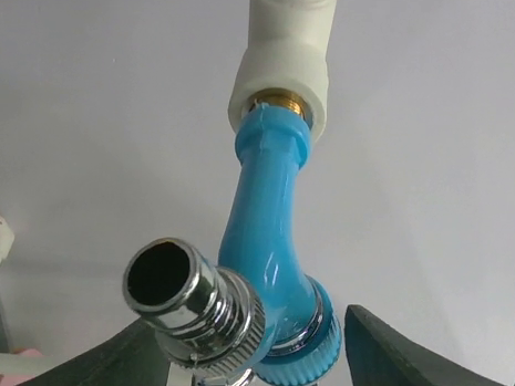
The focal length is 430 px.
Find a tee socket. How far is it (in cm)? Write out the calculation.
Position in the image: (282, 73)
Edges: (244, 55), (325, 63)
Size in pixels = √((325 − 244)² + (63 − 55)²) = 81 px
Physical size ≈ 3.5 cm
Distance from the camera = focal length × physical size / size in pixels = 430 × 3.5 / 81 = 18.6 cm
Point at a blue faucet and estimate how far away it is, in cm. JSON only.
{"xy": [264, 221], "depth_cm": 12.8}
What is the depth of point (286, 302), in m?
0.126
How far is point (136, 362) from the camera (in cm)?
10.7
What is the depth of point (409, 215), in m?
0.653
